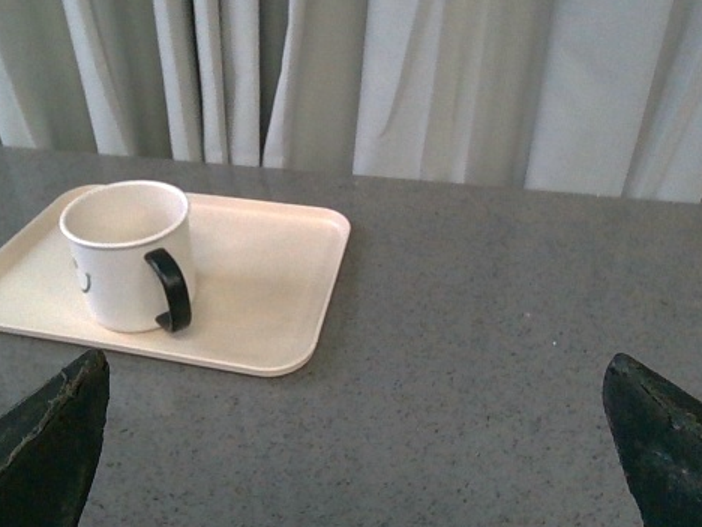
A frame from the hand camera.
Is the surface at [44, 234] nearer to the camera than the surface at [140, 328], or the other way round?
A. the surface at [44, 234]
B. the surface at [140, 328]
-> B. the surface at [140, 328]
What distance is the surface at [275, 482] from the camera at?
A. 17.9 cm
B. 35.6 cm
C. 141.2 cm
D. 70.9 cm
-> B. 35.6 cm
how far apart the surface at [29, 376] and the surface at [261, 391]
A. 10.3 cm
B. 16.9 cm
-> B. 16.9 cm
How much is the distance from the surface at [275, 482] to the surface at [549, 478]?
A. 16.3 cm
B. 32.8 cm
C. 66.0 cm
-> A. 16.3 cm
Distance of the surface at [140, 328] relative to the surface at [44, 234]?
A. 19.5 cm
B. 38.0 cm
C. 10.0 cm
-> A. 19.5 cm
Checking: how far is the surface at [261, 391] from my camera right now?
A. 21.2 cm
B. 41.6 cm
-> B. 41.6 cm
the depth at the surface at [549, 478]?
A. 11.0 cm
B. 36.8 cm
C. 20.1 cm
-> B. 36.8 cm
